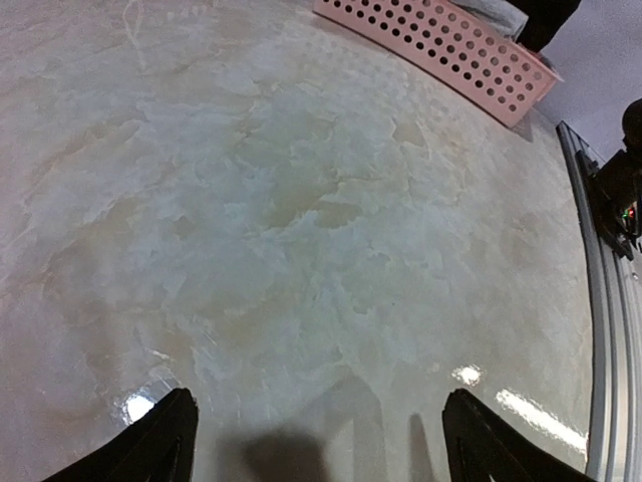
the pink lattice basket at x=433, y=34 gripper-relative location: right: 12 cm / up: 15 cm / forward: 29 cm
